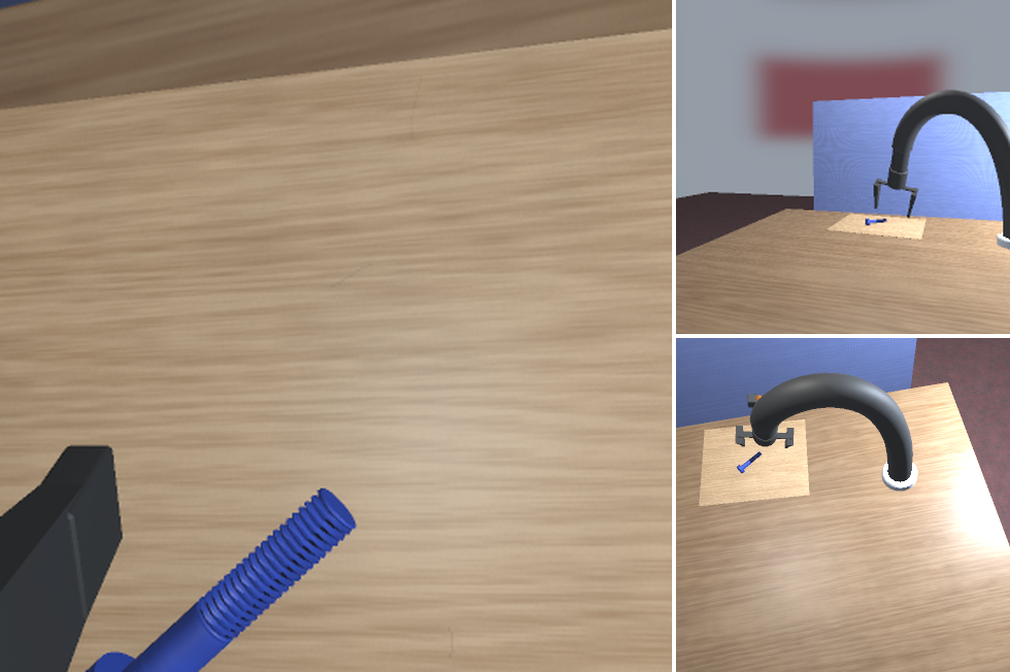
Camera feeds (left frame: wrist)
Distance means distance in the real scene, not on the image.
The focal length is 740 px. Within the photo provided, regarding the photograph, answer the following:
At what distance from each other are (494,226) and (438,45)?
1.86 inches

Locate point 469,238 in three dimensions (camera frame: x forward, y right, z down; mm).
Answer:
(175, 32, -23)

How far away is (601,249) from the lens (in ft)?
0.555

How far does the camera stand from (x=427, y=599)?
0.555ft

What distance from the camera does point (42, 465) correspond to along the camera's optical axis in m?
0.191

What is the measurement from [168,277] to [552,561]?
0.114 m

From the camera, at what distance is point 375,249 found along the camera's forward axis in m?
0.179

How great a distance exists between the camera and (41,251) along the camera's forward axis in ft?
0.646

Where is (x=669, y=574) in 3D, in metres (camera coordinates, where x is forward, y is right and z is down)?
(0.160, 0.072, 0.052)

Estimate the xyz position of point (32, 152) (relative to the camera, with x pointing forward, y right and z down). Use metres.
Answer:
(0.200, -0.082, -0.049)

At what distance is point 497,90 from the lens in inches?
6.98

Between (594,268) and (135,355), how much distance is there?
113mm

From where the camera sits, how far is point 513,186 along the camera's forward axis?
174 millimetres

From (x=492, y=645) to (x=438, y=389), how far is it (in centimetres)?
5.8

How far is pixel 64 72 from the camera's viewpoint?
20.1cm

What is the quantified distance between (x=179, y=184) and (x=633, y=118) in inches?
4.39

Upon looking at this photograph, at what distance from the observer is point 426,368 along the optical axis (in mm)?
174

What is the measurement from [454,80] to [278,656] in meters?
0.144
